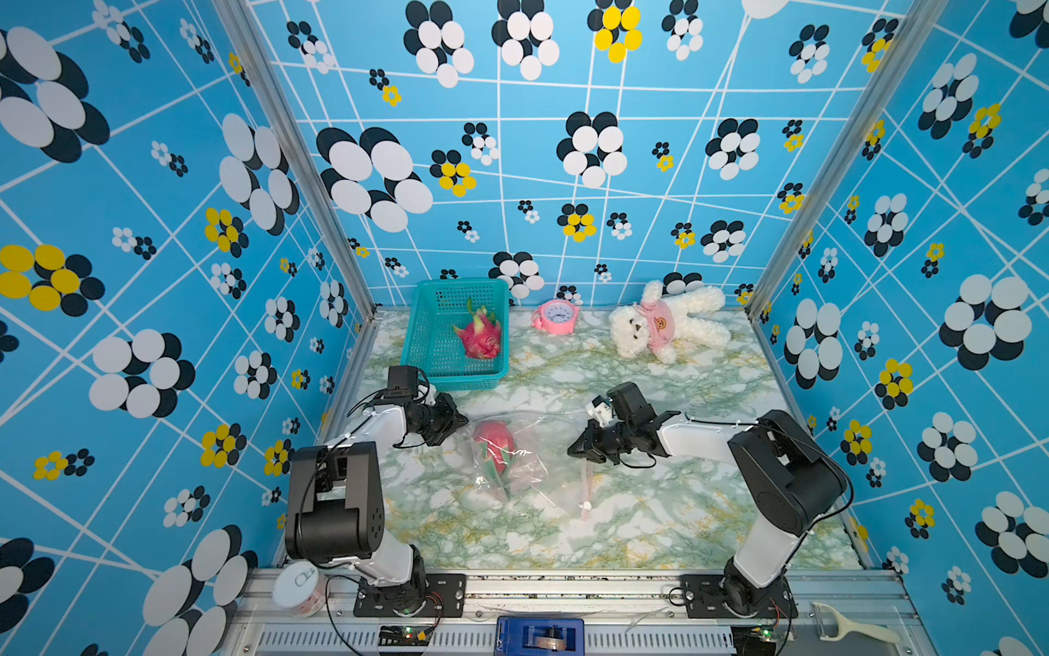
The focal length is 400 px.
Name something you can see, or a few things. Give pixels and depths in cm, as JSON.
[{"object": "pink alarm clock", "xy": [555, 316], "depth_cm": 117.8}]
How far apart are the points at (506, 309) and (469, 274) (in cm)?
18.6
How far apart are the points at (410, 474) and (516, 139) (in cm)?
78.9
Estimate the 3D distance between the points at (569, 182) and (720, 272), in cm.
52.2
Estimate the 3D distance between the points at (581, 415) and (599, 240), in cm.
47.4
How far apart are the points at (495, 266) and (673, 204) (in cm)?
50.4
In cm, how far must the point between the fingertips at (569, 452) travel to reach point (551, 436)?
7.4
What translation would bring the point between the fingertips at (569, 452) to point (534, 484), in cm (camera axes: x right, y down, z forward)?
-7.8, 5.1, -5.4
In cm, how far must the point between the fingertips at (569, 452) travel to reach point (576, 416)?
11.0
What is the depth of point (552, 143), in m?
0.896
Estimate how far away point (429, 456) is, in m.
0.934
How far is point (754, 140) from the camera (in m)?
0.884
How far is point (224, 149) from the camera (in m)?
0.707
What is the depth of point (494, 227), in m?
1.066
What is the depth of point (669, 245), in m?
1.087
